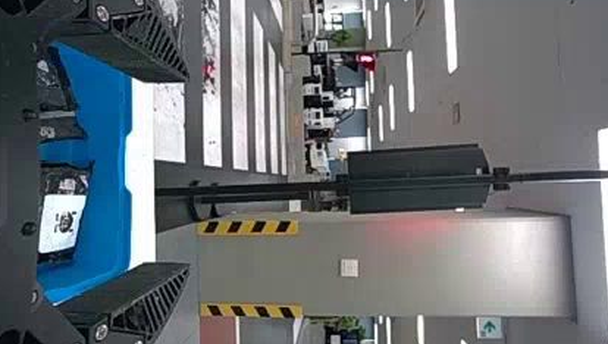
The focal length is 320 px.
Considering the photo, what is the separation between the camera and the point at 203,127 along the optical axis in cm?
269.1

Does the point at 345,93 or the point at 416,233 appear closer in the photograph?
the point at 416,233

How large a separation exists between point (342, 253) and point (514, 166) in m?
1.83

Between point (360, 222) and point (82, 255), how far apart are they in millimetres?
2074

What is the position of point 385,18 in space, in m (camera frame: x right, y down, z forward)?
(1.855, -3.501, 7.198)

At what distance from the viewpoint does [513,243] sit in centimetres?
222.3

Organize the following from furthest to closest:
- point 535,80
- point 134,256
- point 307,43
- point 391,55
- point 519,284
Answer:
point 307,43 > point 391,55 > point 535,80 > point 519,284 > point 134,256

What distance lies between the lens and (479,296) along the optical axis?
2.22 meters

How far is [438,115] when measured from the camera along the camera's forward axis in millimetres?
4701

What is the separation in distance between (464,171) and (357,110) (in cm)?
706.0

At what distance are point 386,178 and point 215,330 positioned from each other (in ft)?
6.29

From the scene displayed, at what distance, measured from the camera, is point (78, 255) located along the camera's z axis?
0.42 meters

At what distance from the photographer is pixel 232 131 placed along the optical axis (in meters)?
3.43

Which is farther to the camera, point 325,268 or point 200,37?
point 200,37

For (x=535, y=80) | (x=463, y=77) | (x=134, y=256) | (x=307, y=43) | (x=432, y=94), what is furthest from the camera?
(x=307, y=43)

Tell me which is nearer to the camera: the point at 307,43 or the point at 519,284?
the point at 519,284

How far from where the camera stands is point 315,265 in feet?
7.76

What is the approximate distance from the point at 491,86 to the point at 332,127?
533.6cm

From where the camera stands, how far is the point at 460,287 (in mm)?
2239

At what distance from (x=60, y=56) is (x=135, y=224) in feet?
0.96

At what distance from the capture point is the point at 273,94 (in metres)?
5.67

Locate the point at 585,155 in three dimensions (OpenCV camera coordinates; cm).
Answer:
(185.9, -11.2, 208.0)

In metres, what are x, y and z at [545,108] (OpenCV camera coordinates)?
(1.872, -0.497, 2.438)
